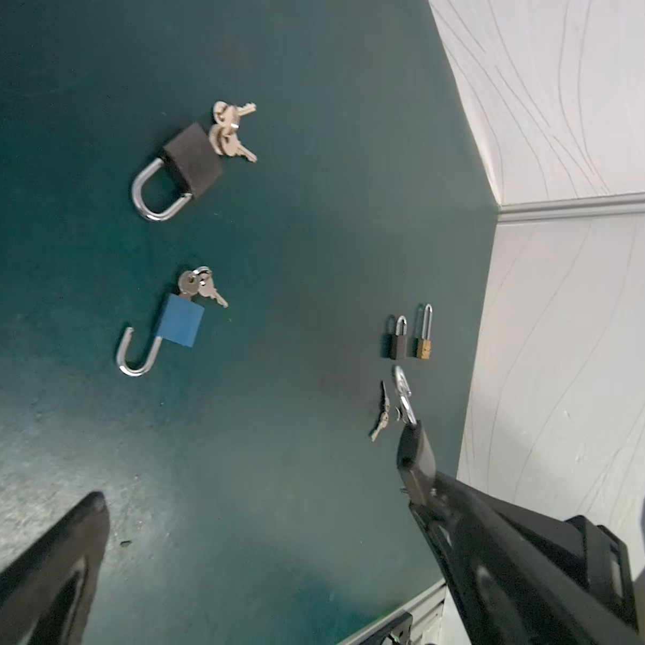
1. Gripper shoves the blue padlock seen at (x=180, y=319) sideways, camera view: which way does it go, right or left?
Left
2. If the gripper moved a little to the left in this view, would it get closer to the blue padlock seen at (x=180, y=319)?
Yes
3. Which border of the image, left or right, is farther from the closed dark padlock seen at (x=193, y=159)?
Right
